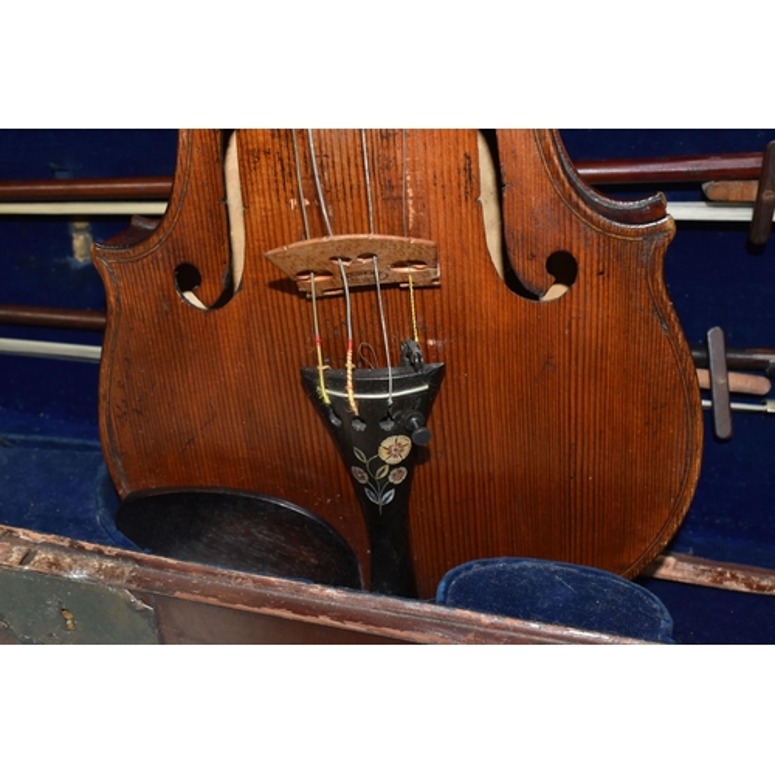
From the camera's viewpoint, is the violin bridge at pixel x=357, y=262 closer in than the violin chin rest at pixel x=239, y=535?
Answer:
Yep.
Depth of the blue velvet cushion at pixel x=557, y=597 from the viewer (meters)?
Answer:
0.383 m.
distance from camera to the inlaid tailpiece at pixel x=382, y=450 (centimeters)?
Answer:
37.0 cm.
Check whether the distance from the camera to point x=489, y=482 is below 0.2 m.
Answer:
Nope.
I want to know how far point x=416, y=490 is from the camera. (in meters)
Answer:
0.398 m.
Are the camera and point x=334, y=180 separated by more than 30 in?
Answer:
Nope.
